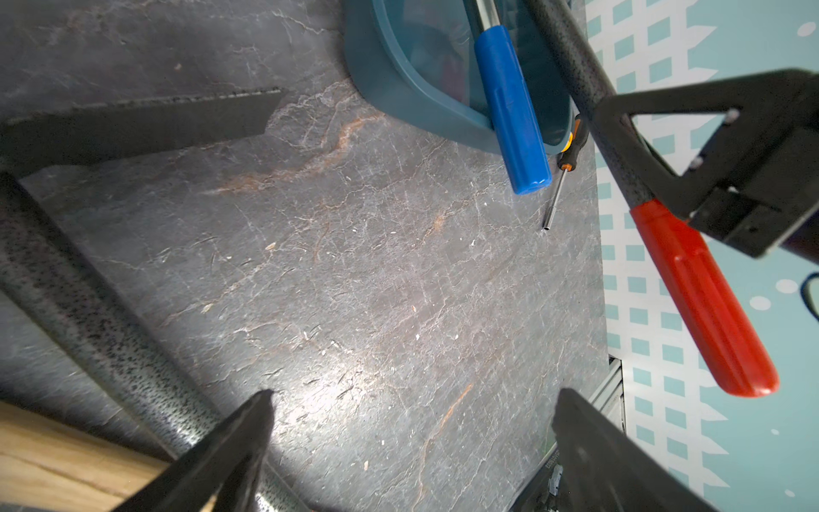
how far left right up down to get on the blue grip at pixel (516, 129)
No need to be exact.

Correction is 7 centimeters right and 7 centimeters up.

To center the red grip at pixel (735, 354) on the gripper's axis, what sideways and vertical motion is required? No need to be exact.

It's 17 centimeters right and 3 centimeters down in the gripper's frame.

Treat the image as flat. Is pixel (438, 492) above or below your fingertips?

In the image, pixel (438, 492) is below the fingertips.

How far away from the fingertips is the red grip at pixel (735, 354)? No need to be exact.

Approximately 18 centimeters.

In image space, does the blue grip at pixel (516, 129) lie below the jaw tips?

No.

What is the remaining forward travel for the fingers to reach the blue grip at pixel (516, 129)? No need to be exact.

That'd be 15 centimeters.

